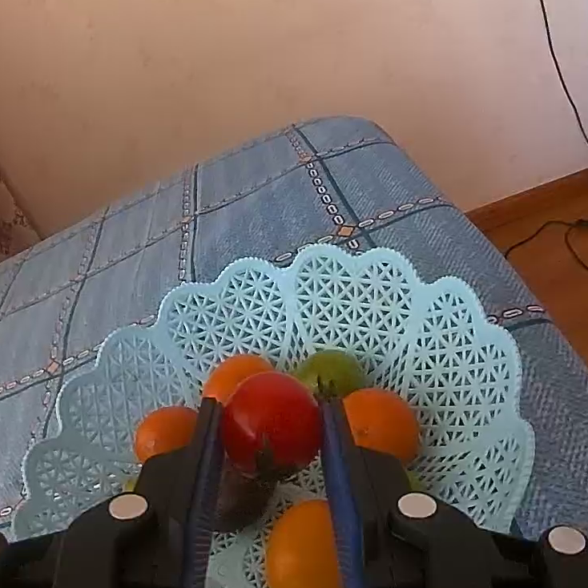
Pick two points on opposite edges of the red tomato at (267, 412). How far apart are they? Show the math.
Real size ≈ 2.6 cm
Endpoints: (260, 374), (280, 478)
Size in pixels = √((280 − 260)² + (478 − 374)²) = 106 px
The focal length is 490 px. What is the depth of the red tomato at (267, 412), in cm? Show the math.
Distance from the camera = focal length × real size / size in pixels = 490 × 2.6 / 106 = 12.0 cm
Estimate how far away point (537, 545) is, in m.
0.067
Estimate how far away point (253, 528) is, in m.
0.197
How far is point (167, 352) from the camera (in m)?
0.263
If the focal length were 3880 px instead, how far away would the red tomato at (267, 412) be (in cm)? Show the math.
Distance from the camera = focal length × real size / size in pixels = 3880 × 2.6 / 106 = 95.2 cm
